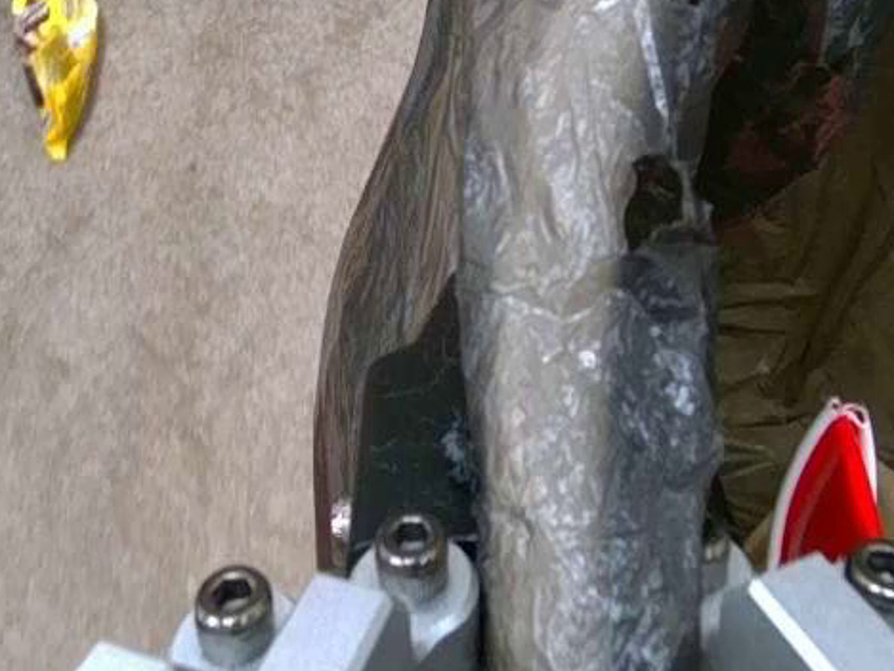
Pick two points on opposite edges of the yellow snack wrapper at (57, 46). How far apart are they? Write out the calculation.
Physical span ≈ 6.5 cm
Edges: (20, 52), (98, 40)
Span in the image = √((98 − 20)² + (52 − 40)²) = 79 px
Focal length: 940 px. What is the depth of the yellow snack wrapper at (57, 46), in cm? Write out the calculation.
Distance = focal length × physical span / span in the image = 940 × 6.5 / 79 = 77.3 cm
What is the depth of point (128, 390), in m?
0.629
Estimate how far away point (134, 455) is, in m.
0.602
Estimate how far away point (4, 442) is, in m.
0.610
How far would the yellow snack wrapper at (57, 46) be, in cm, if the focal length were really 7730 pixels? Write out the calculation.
Distance = focal length × physical span / span in the image = 7730 × 6.5 / 79 = 636.0 cm
